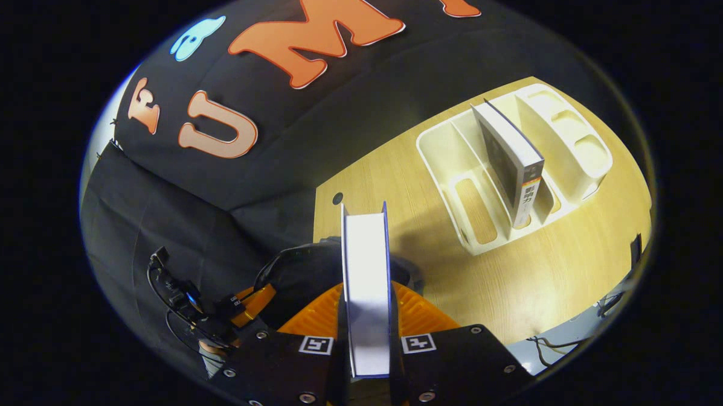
Distance of the spot at pixel [385, 102] from the lens?
a) 531 millimeters
b) 878 millimeters
a

Can you tell how far the spot at pixel [473, 274] is from the camera?
a) 493 millimeters
b) 335 millimeters
b

how far is the spot at pixel [385, 102] from the spot at pixel [365, 218] in real life
a) 5389 millimeters
b) 1161 millimeters
c) 2502 millimeters
d) 539 millimeters
d

